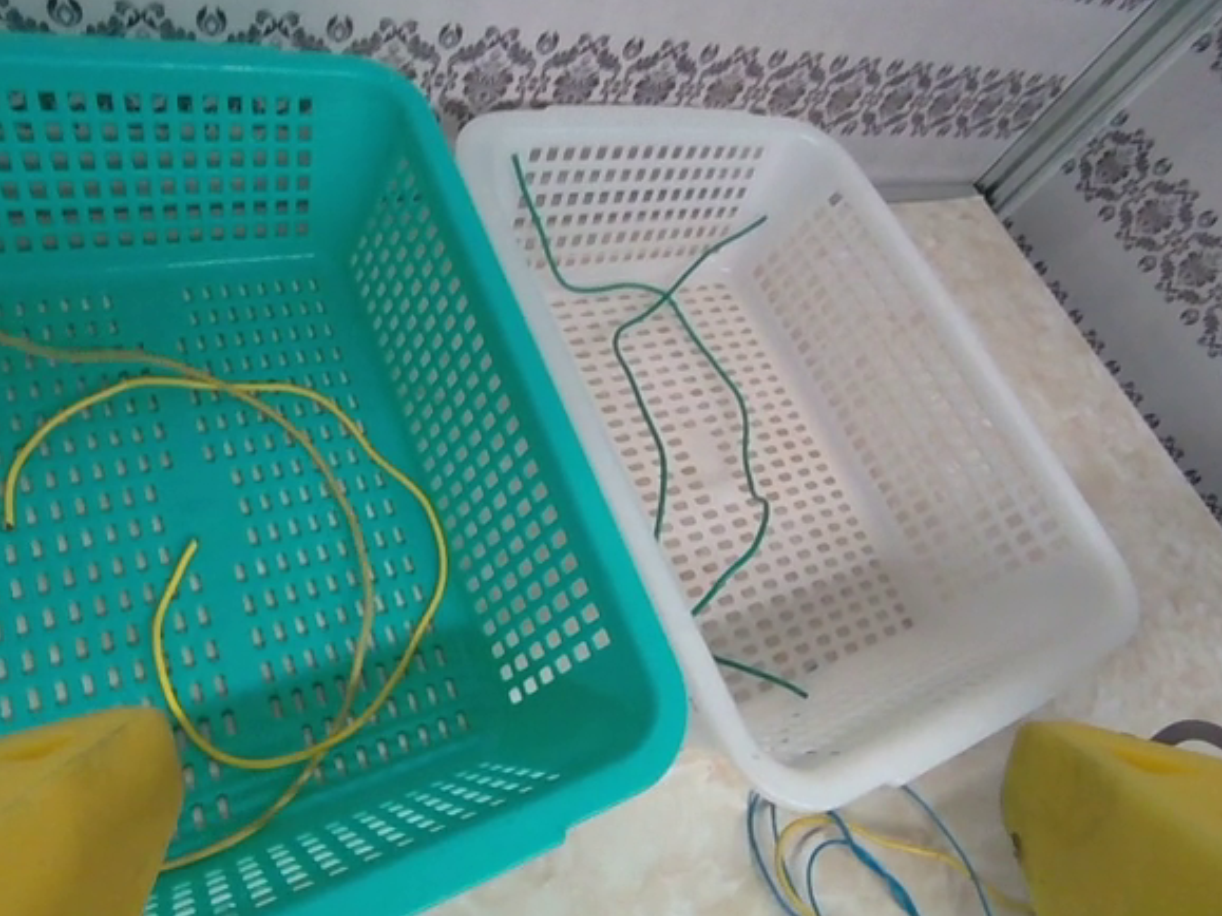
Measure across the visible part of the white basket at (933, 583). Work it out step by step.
Real size ≈ 35.3 cm
Edges: (606, 109), (971, 744)
Size in the image = √((971 - 606)² + (744 - 109)²) = 732 px
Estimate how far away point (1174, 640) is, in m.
0.56
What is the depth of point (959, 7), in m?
0.59
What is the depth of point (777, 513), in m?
0.48
